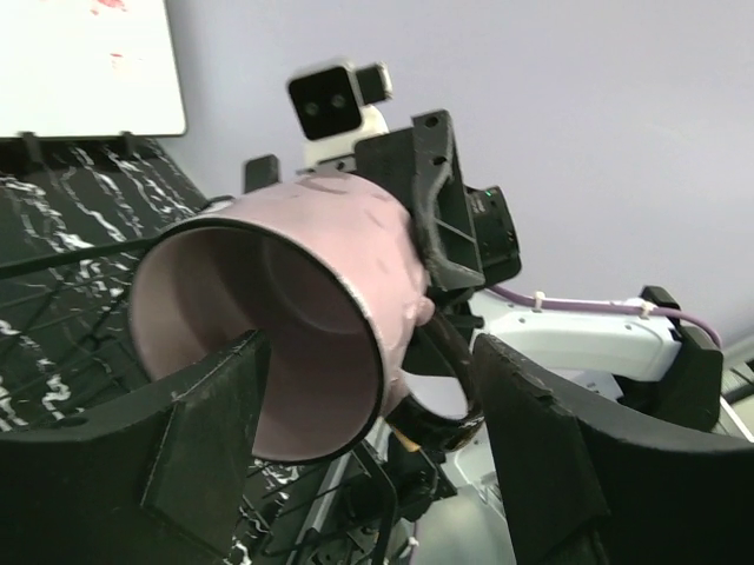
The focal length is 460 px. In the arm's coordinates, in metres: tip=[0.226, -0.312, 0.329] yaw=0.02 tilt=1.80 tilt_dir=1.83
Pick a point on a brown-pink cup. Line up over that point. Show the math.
Brown-pink cup: pixel (336, 323)
Where the gripper would land: (372, 346)
Offset right in the picture ≈ 0.010 m, after correcting for the viewing angle (in raw pixels, the point is left of the landing spot)
Offset up in the picture ≈ 0.057 m
Picture right, in the arm's axes = (cos(yaw), sin(yaw)) = (cos(0.02), sin(0.02)) = (1.000, 0.020)
Picture up, in the arm's axes = (-sin(yaw), cos(yaw)) = (-0.020, 1.000)
Move = offset right · picture right + offset up · picture up = 0.010 · (1.000, 0.020) + 0.057 · (-0.020, 1.000) = (0.009, 0.057) m
Target = tip + move = (0.226, -0.312) + (0.009, 0.057) = (0.235, -0.255) m
Length of the move = √(0.009² + 0.057²) = 0.058 m
Lined up already (within 0.02 m)? 0.058 ≥ 0.02, so no
